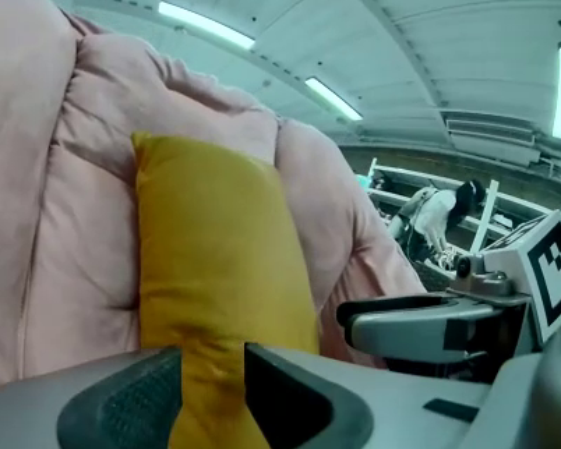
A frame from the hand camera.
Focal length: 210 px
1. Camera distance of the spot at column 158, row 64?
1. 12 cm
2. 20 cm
2
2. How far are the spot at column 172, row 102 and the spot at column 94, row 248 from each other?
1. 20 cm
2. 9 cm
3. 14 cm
1
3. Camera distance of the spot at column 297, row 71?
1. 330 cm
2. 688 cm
1
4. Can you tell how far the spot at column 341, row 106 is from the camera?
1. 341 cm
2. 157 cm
1
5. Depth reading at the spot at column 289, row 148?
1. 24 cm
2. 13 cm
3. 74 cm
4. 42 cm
4
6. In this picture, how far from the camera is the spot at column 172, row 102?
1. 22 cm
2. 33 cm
1
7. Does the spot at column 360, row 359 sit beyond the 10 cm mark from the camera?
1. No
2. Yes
2
